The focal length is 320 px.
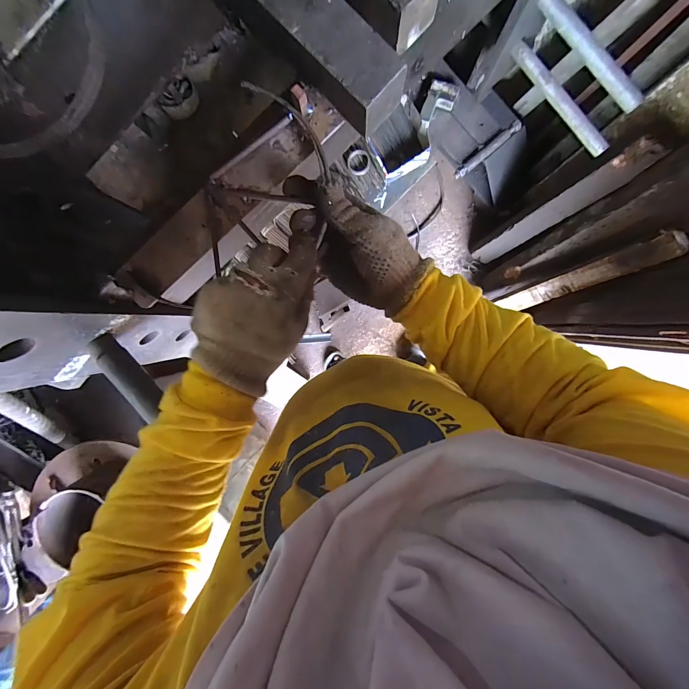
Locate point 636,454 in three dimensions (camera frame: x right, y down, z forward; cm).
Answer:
(17.5, 6.6, 19.5)

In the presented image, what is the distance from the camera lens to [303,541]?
0.512 ft

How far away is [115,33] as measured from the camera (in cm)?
37.9

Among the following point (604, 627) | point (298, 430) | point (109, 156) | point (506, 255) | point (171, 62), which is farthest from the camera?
point (109, 156)

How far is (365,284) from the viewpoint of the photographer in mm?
326

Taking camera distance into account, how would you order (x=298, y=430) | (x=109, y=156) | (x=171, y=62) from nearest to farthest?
(x=298, y=430)
(x=171, y=62)
(x=109, y=156)

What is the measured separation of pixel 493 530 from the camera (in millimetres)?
152

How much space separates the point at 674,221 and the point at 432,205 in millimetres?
703

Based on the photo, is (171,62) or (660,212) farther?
(660,212)

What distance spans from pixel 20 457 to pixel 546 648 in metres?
0.726

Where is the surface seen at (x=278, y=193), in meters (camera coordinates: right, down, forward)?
(-0.066, -0.151, 0.325)

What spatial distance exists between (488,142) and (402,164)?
0.229 m

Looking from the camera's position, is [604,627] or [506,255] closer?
[604,627]

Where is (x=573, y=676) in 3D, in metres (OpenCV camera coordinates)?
(0.075, 0.109, 0.106)

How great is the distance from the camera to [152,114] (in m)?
1.172

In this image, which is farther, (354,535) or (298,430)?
(298,430)

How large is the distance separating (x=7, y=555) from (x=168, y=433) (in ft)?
1.429

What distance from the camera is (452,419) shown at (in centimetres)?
25.2

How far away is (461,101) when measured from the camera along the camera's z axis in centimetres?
84.0

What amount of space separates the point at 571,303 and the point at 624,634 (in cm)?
101.4

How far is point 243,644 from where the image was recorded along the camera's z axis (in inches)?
5.00

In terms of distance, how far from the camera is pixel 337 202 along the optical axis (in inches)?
11.60

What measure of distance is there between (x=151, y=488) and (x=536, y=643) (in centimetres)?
26.7
